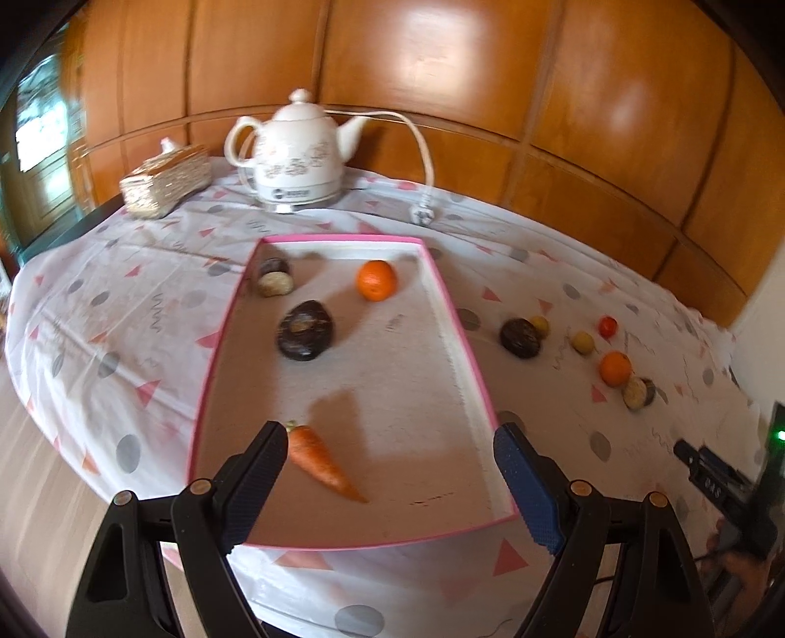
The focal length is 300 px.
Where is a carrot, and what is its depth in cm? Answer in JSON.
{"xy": [322, 462], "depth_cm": 16.3}
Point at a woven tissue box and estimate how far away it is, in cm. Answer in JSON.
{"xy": [167, 182], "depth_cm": 37.7}
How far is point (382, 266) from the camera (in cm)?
26.9
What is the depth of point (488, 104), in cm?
36.4
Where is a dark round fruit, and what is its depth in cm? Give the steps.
Location: (307, 330)
Edges: (280, 352), (328, 314)
Size in pixels = √((328 − 280)² + (352 − 314)²) = 61 px
Real size ≈ 4.7 cm
Depth = focal length × real size ÷ size in pixels = 300 × 4.7 ÷ 61 = 23.1 cm
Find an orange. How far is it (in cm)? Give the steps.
Location: (377, 280)
Edges: (355, 281), (398, 281)
Size in pixels = 398 − 355 = 43 px
Real size ≈ 3.9 cm
Depth = focal length × real size ÷ size in pixels = 300 × 3.9 ÷ 43 = 27.2 cm
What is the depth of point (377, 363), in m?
0.24
